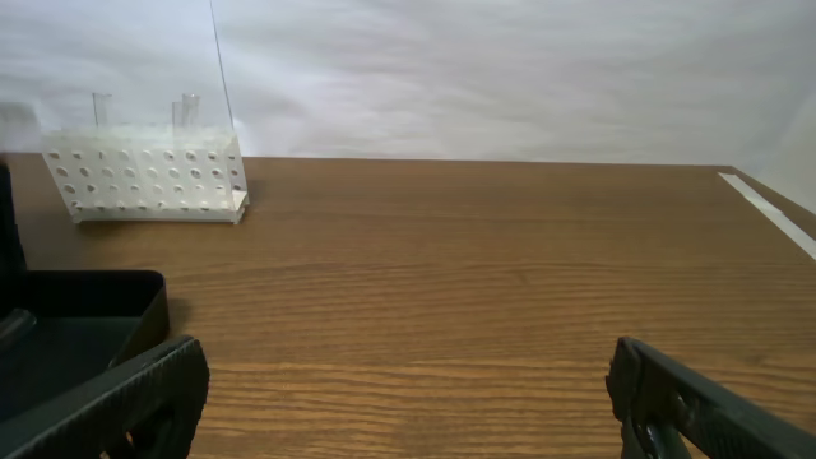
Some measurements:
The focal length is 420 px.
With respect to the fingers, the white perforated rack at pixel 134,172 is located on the left.
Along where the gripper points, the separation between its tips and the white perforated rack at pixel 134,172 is 33 centimeters.
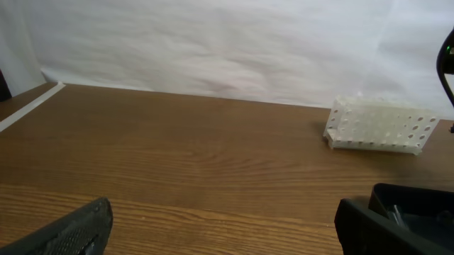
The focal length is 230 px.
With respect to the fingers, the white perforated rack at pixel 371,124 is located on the right.
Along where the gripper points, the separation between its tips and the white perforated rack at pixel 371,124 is 34 centimeters.
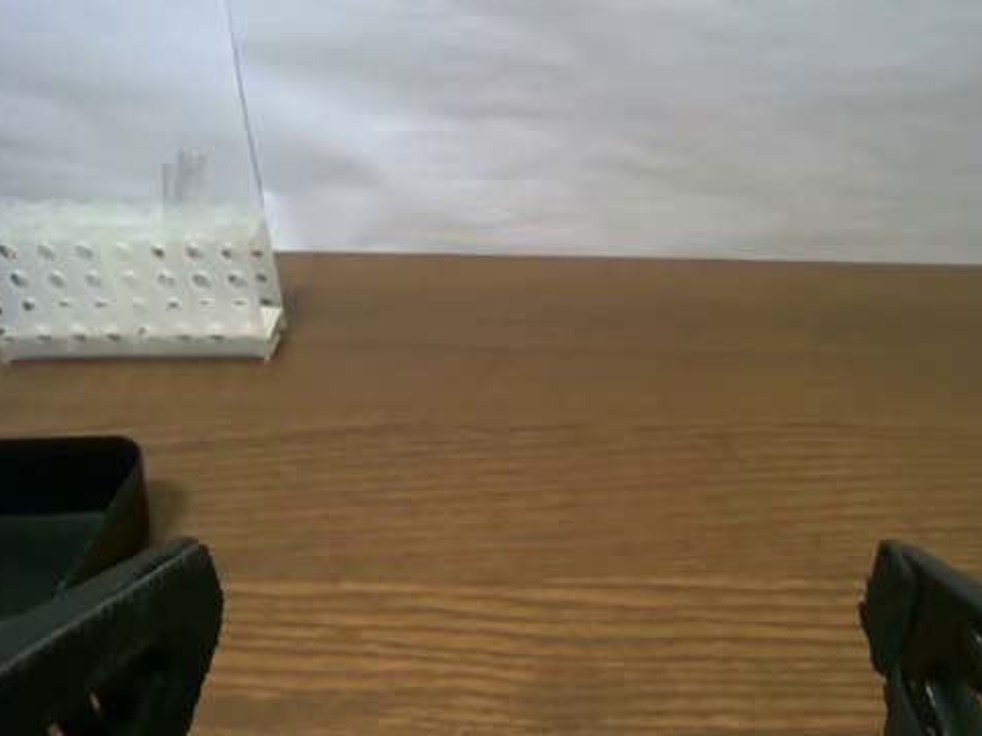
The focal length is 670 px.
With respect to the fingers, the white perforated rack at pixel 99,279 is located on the left.
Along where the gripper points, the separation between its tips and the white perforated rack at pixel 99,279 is 33 centimeters.
